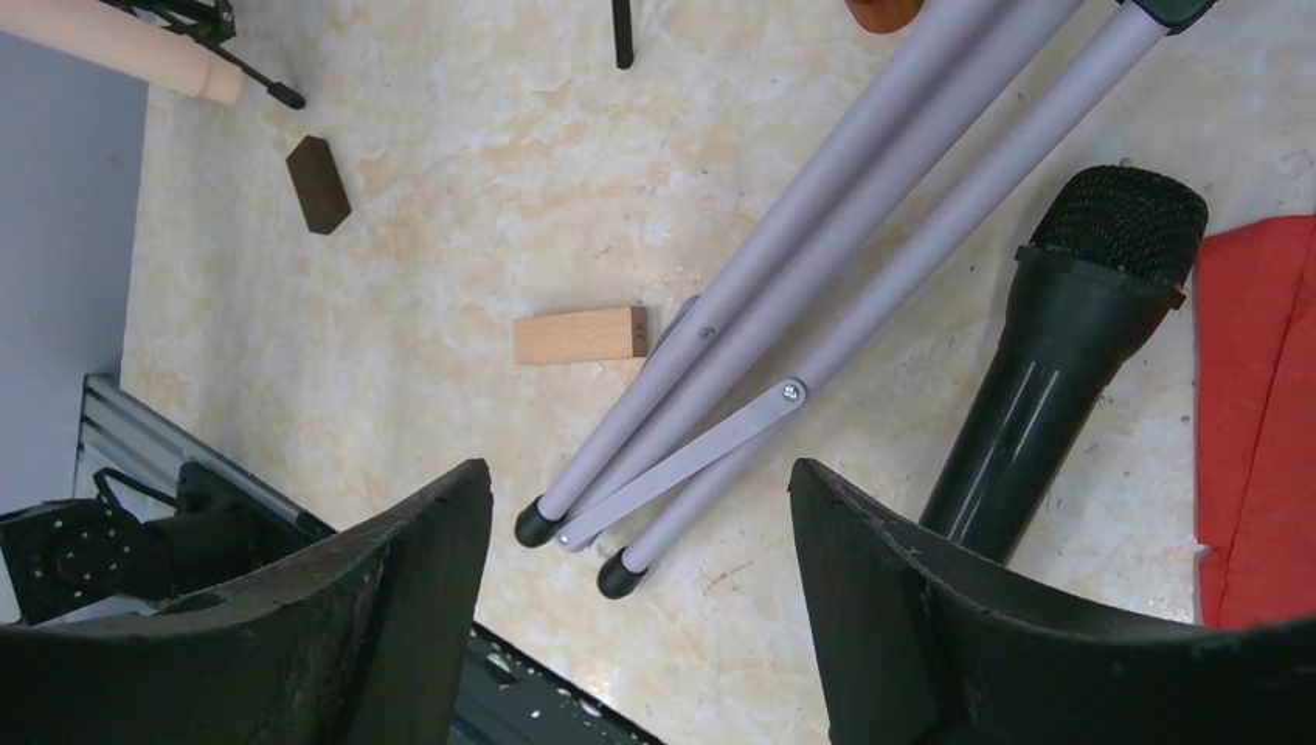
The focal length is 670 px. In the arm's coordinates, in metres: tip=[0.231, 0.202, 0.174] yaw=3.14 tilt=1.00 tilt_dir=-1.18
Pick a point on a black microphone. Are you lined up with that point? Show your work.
Black microphone: at (1108, 255)
Spot straight below the gripper: (839, 434)
Error right in the picture ~ 0.095 m
Error up in the picture ~ 0.059 m
Picture right, in the arm's axes = (cos(yaw), sin(yaw)) = (cos(3.14), sin(3.14)) = (-1.000, 0.002)
Picture up, in the arm's axes = (-sin(yaw), cos(yaw)) = (-0.002, -1.000)
Move = error right * picture right + error up * picture up = 0.095 * (-1.000, 0.002) + 0.059 * (-0.002, -1.000) = (-0.095, -0.059) m
New position = tip + move = (0.231, 0.202) + (-0.095, -0.059) = (0.136, 0.143) m
Length of the move = sqrt((-0.095)**2 + (-0.059)**2) = 0.112 m
Lined up (within 0.02 m)? 0.112 >= 0.02, so no
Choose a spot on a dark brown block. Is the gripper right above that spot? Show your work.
Dark brown block: at (312, 169)
Spot straight below the gripper: (839, 434)
Error right in the picture ~ -0.344 m
Error up in the picture ~ 0.164 m
Picture right, in the arm's axes = (cos(yaw), sin(yaw)) = (cos(3.14), sin(3.14)) = (-1.000, 0.002)
Picture up, in the arm's axes = (-sin(yaw), cos(yaw)) = (-0.002, -1.000)
Move = error right * picture right + error up * picture up = -0.344 * (-1.000, 0.002) + 0.164 * (-0.002, -1.000) = (0.344, -0.165) m
New position = tip + move = (0.231, 0.202) + (0.344, -0.165) = (0.575, 0.037) m
Length of the move = sqrt(0.344**2 + (-0.165)**2) = 0.382 m
Lined up (within 0.02 m)? 0.382 >= 0.02, so no
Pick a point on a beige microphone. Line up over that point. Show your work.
Beige microphone: at (138, 39)
Spot straight below the gripper: (839, 434)
Error right in the picture ~ -0.351 m
Error up in the picture ~ 0.209 m
Picture right, in the arm's axes = (cos(yaw), sin(yaw)) = (cos(3.14), sin(3.14)) = (-1.000, 0.002)
Picture up, in the arm's axes = (-sin(yaw), cos(yaw)) = (-0.002, -1.000)
Move = error right * picture right + error up * picture up = -0.351 * (-1.000, 0.002) + 0.209 * (-0.002, -1.000) = (0.351, -0.210) m
New position = tip + move = (0.231, 0.202) + (0.351, -0.210) = (0.582, -0.008) m
Length of the move = sqrt(0.351**2 + (-0.210)**2) = 0.409 m
Lined up to begin with (within 0.02 m)? 0.409 >= 0.02, so no
